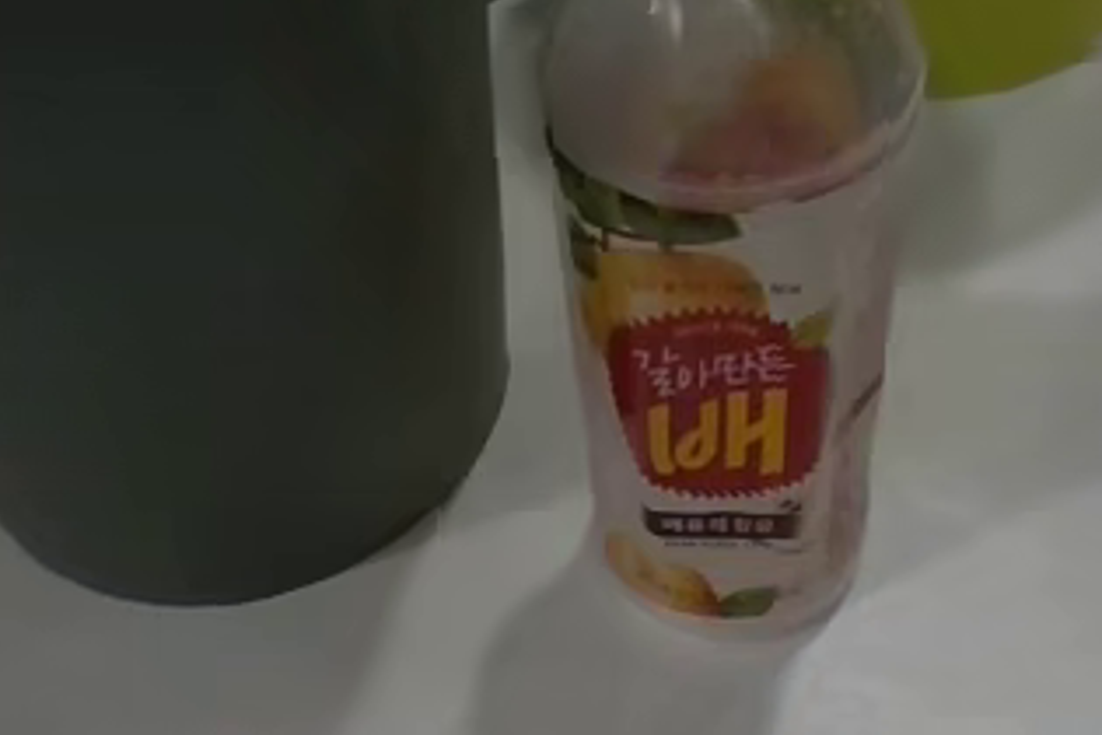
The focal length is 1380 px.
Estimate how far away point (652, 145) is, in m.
0.216
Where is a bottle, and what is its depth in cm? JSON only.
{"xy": [725, 183], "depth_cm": 21.8}
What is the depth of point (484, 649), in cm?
34.2
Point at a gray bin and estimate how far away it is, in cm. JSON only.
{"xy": [120, 78], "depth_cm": 21.9}
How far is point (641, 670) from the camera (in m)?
0.335
